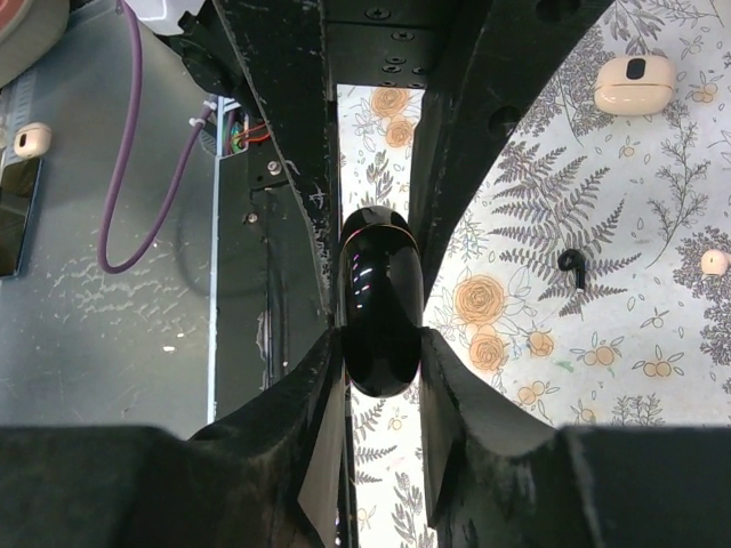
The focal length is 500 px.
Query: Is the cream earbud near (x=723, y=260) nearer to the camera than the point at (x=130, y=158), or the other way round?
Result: the cream earbud near (x=723, y=260)
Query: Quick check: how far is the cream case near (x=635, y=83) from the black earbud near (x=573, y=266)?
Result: 14.2 cm
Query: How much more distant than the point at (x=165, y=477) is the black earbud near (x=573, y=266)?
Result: 31.9 cm
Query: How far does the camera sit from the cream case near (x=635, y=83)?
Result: 35.4 cm
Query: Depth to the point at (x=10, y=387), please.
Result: 57.8 cm
